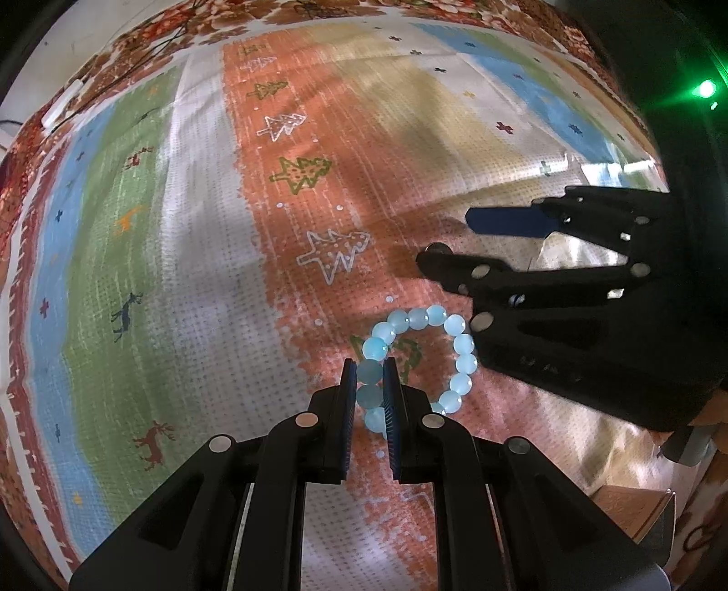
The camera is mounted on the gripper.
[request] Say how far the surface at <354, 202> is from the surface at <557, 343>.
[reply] 14.0 cm
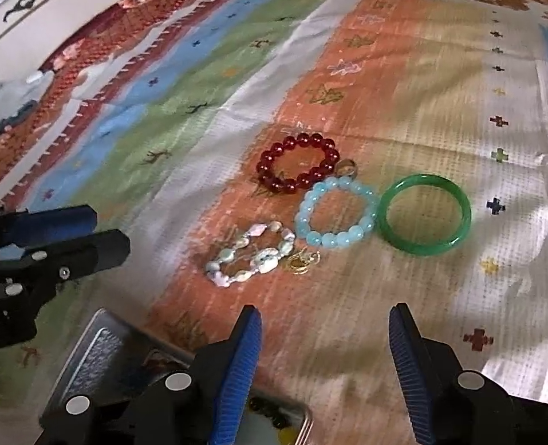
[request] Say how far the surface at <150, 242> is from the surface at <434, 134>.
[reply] 27.7 cm
